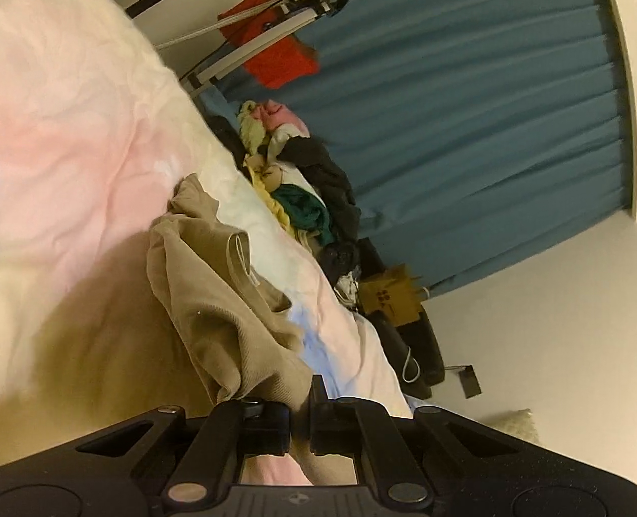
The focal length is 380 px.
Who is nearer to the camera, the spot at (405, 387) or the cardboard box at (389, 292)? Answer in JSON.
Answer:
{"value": "spot at (405, 387)"}
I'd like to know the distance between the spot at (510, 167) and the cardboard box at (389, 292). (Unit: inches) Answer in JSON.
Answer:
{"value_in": 37.4}
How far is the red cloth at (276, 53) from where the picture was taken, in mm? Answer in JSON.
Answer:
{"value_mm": 1154}
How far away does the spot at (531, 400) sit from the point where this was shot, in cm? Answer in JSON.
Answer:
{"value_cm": 156.5}
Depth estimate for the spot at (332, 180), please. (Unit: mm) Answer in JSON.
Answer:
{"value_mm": 1396}
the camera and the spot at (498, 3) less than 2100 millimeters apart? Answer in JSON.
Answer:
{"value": true}
